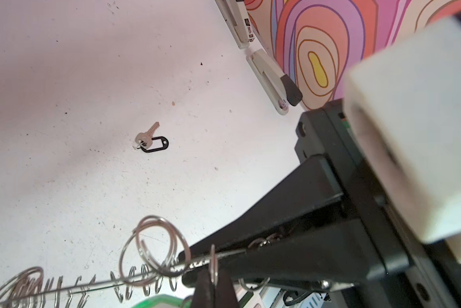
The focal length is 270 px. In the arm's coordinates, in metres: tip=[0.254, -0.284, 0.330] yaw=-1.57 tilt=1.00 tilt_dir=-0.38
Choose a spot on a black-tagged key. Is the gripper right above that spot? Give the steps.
Black-tagged key: at (147, 142)
Spot straight below the gripper: (85, 274)
Error right in the picture ≈ 0.060 m
Error up in the picture ≈ 0.182 m
Picture right, in the arm's axes = (cos(yaw), sin(yaw)) = (cos(-1.57), sin(-1.57)) = (0.001, -1.000)
Picture up, in the arm's axes = (-sin(yaw), cos(yaw)) = (1.000, 0.001)
Move = error right × picture right + error up × picture up = 0.060 × (0.001, -1.000) + 0.182 × (1.000, 0.001) = (0.182, -0.060) m
New position = tip + move = (0.254, -0.284) + (0.182, -0.060) = (0.436, -0.344) m
Length of the move = √(0.182² + (-0.060)²) = 0.192 m
Lined up (within 0.02 m)? 0.192 ≥ 0.02, so no
